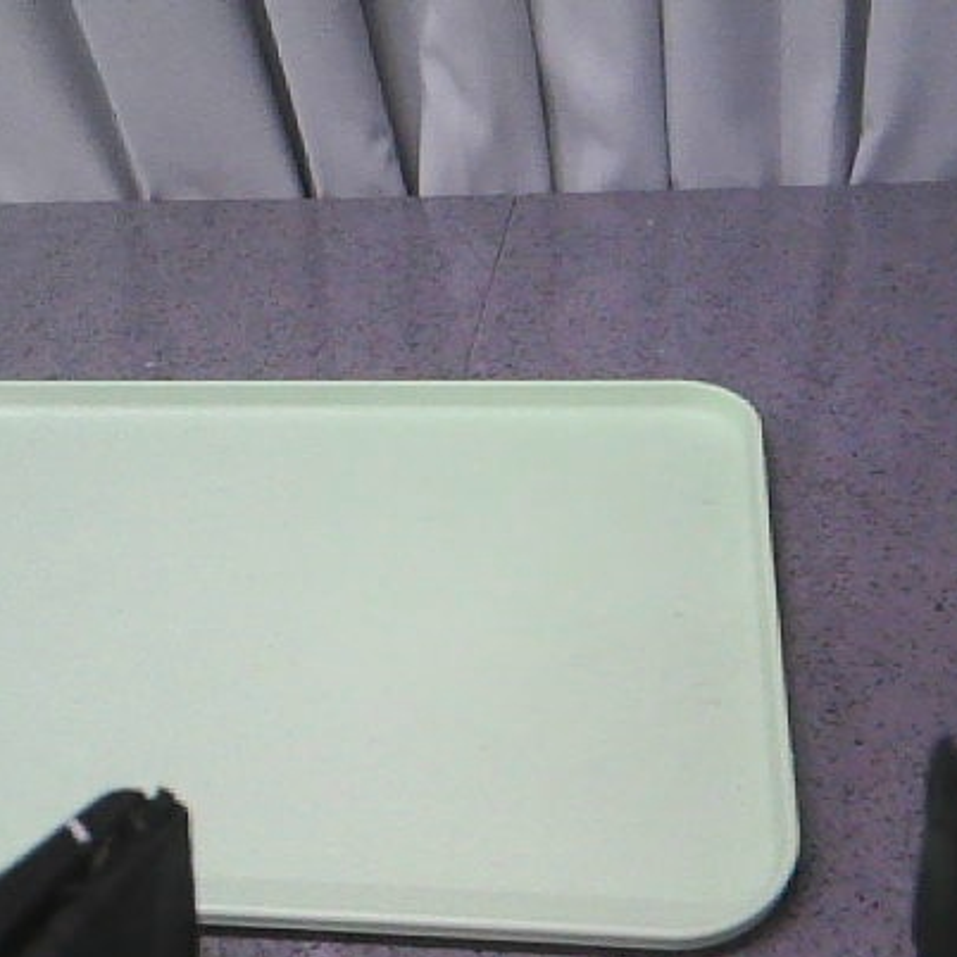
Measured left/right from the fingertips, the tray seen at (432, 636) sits 3.6 cm to the left.
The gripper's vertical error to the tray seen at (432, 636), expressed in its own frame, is 9.7 cm down.
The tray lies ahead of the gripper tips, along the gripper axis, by 26.1 cm.
